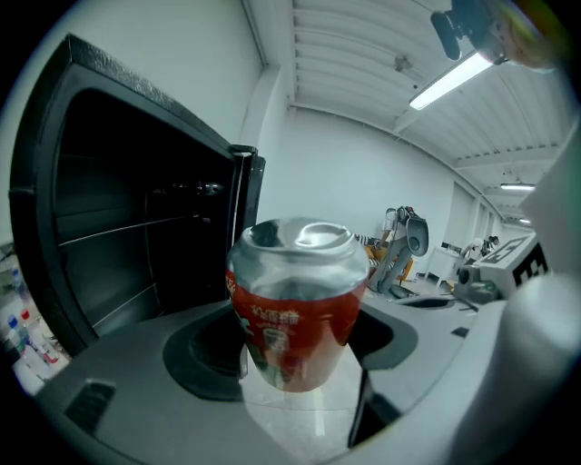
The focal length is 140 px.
How far is the spot at <403, 252> from where the picture was taken? Use a full sentence. -> The spot at <403, 252> lies at roughly 1.54 m from the camera.
How far back from the lens is the spot at <319, 153>? Use a full sentence. -> Relative to the camera, the spot at <319, 153> sits at a depth of 2.13 m.
How much distance separates the camera from the spot at <378, 222>? Use a full sentence. -> Seen from the camera, the spot at <378, 222> lies at a depth of 2.33 m.
From where this photo was taken, how far away is the spot at <363, 213>? Tell me briefly. -> The depth at the spot at <363, 213> is 2.31 m.
Give the depth of the spot at <312, 113> relative to the camera. Use a full sentence. -> Looking through the camera, the spot at <312, 113> is about 1.99 m away.
How far back from the lens is the spot at <260, 131>? Use a full sentence. -> The photo places the spot at <260, 131> at a depth of 1.21 m.
